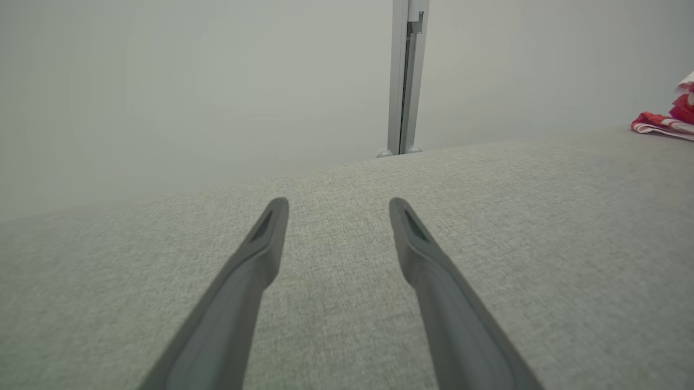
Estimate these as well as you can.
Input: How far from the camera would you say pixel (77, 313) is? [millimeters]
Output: About 126 millimeters from the camera.
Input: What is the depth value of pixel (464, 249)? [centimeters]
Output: Looks like 14.4 centimeters.
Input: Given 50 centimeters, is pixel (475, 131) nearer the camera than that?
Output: No.
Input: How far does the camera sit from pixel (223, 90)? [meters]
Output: Roughly 0.472 meters from the viewpoint.
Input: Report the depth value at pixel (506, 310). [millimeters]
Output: Pixel (506, 310) sits about 112 millimeters away.
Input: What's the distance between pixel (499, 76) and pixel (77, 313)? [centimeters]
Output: It comes to 72.0 centimeters.
